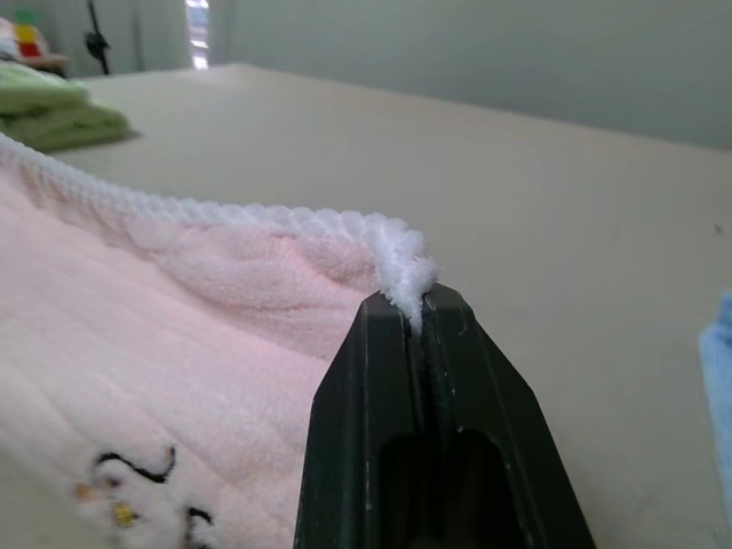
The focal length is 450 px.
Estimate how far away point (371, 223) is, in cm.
9.8
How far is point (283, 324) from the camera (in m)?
0.119
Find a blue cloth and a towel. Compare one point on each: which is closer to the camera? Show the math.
Blue cloth: at (715, 342), depth ≈ 21.3 cm
Towel: at (87, 122), depth ≈ 45.2 cm
Comparison: 21.3 < 45.2
Closer: blue cloth
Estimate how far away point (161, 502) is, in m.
0.107
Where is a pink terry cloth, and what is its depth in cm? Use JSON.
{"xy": [199, 386], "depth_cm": 11.7}
